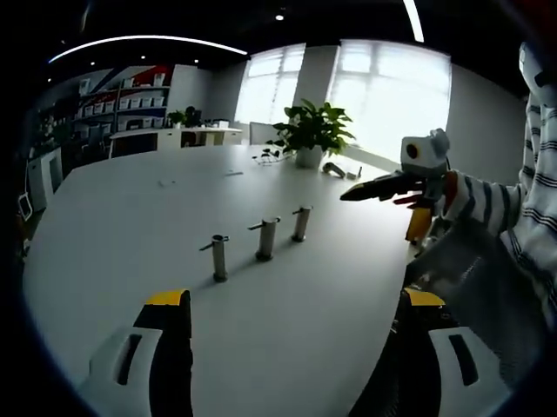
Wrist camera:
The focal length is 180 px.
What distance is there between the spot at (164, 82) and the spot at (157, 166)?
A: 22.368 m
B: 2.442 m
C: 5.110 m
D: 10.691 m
C: 5.110 m
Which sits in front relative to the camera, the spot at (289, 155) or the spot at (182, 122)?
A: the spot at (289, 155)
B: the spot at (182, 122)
A: the spot at (289, 155)
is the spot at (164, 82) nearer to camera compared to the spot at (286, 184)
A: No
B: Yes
A: No
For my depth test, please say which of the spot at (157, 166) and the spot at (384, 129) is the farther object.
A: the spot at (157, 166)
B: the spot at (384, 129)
B: the spot at (384, 129)
